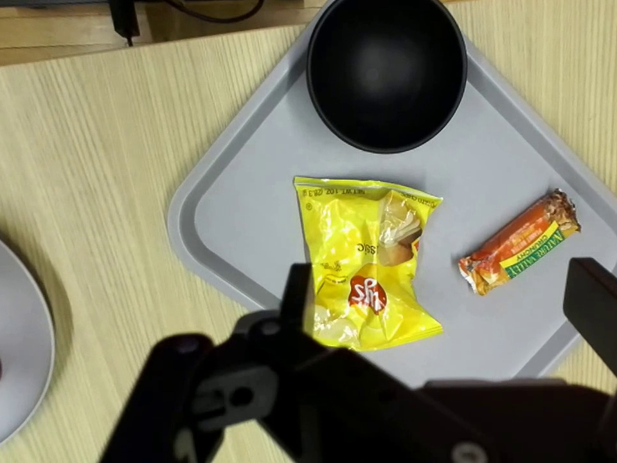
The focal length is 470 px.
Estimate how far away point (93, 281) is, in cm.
41.4
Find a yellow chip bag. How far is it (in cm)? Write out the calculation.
Location: (354, 245)
Endpoints: (367, 180), (368, 351)
Size in pixels = √((368 - 367)² + (351 - 180)²) = 171 px
Actual size ≈ 15.6 cm
Distance from the camera = focal length × actual size / size in pixels = 470 × 15.6 / 171 = 42.9 cm
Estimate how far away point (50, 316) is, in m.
0.399
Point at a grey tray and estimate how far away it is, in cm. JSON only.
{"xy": [482, 160], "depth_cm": 44.4}
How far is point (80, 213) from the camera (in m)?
0.398
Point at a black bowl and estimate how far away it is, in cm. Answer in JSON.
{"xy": [386, 71], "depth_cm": 39.7}
